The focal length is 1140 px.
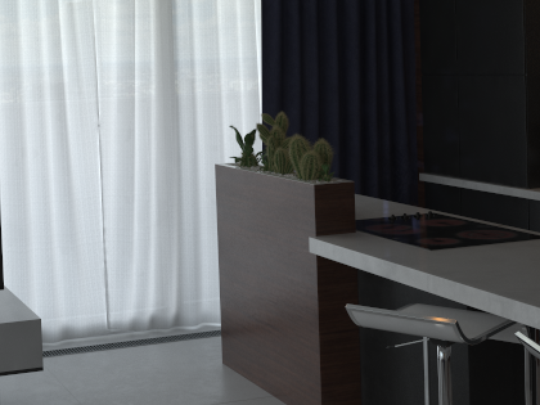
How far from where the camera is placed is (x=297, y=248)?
184 inches

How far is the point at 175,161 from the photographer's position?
20.0 ft

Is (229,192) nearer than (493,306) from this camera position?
No

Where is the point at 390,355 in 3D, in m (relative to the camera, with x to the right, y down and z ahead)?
(0.45, 0.57, 4.45)

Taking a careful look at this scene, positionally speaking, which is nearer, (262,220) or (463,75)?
(262,220)

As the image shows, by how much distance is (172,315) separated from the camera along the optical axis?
6.22 metres

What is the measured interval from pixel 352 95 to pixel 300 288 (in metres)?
2.01

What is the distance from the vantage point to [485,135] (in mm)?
6070

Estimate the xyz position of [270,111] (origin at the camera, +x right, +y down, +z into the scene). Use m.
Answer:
(0.00, -0.50, 6.25)

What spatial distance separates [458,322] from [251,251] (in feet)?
5.36

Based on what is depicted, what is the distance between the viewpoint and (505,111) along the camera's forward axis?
5888 millimetres

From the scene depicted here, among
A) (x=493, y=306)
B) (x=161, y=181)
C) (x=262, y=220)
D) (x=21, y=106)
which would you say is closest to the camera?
(x=493, y=306)

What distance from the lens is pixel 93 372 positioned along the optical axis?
5423 millimetres

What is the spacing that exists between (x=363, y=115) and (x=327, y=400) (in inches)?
92.0

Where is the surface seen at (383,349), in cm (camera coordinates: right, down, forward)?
(43, 55, 448)

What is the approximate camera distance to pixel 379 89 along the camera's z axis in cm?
654

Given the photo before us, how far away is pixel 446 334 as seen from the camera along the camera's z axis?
11.2 feet

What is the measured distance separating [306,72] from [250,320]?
5.64 feet

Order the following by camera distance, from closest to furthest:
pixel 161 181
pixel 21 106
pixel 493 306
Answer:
1. pixel 493 306
2. pixel 21 106
3. pixel 161 181

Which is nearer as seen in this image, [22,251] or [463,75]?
[22,251]

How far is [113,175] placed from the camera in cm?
602

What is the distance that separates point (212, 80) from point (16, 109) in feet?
3.59

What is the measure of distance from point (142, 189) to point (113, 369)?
1.06 meters
